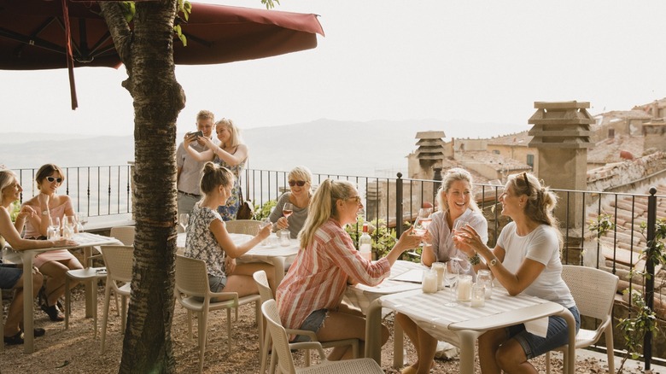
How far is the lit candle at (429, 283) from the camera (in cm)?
317.2
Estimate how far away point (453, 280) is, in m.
3.213
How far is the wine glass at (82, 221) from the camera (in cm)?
500.8
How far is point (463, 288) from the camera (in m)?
2.996
